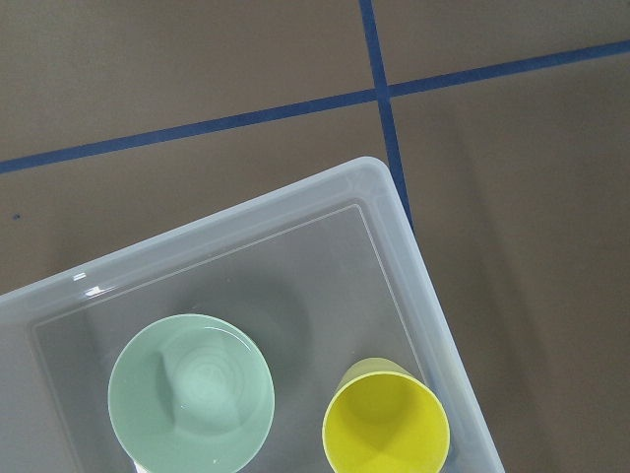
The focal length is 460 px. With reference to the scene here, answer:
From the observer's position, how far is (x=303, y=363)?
36.5 cm

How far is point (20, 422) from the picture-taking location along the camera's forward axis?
1.229ft

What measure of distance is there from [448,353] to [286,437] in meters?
0.145

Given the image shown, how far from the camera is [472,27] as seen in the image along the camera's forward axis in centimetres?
36.7

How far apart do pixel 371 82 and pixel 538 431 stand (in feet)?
1.001

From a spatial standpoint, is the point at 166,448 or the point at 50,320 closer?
the point at 166,448

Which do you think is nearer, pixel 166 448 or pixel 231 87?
pixel 166 448

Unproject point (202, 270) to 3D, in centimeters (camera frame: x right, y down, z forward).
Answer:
(-9.2, 2.5, 37.2)

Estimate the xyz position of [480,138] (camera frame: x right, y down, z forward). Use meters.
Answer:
(0.132, -0.080, 0.365)

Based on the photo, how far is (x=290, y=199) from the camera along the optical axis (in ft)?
1.204

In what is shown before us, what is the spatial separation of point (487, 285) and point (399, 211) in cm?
10.6

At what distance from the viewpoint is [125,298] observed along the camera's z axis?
37.5 centimetres

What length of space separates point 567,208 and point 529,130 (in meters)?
0.068

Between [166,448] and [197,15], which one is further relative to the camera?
[197,15]

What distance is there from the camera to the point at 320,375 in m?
0.364

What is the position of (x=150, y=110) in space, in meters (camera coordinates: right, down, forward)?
(-0.137, -0.106, 0.378)

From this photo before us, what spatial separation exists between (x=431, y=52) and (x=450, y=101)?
0.042 m

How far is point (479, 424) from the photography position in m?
0.322

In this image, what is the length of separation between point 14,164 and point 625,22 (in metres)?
0.512

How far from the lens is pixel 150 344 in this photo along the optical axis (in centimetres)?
36.2

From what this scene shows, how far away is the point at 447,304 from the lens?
36.2cm
